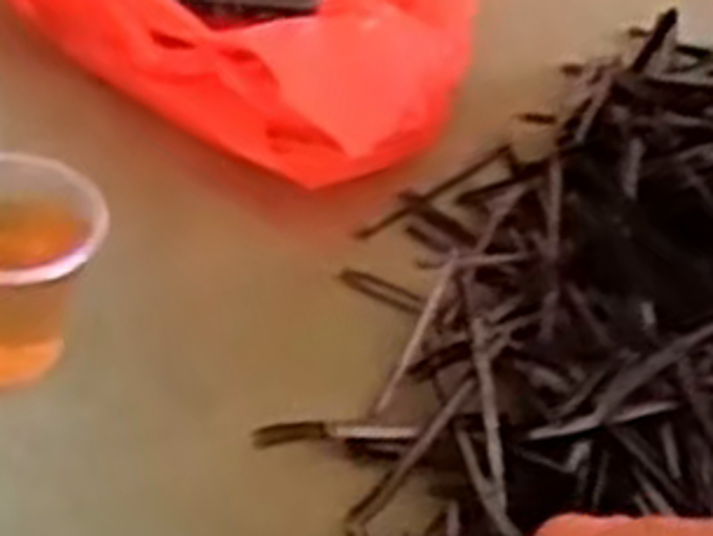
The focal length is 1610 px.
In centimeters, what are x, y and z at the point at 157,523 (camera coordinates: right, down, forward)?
(-6.4, 8.3, 52.0)

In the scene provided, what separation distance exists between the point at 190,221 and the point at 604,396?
7.45 inches

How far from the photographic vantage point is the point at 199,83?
658 millimetres

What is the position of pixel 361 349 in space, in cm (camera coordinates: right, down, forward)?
(0.1, 3.0, 59.5)

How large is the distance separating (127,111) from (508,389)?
220 millimetres

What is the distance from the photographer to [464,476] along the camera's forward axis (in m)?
0.54

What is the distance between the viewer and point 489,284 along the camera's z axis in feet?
2.06

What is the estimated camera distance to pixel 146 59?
0.66 metres

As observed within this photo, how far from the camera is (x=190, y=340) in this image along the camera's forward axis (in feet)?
1.93

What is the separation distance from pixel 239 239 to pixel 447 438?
0.14 m

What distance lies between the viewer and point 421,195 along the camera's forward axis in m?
0.65

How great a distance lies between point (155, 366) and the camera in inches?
22.64

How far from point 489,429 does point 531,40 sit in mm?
276

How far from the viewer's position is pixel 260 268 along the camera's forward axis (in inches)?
24.67

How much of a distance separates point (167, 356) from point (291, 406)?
0.160ft

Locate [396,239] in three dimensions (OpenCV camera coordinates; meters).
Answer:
(0.015, -0.011, 0.644)

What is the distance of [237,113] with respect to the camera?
0.65 m

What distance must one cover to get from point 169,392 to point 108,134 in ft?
0.49
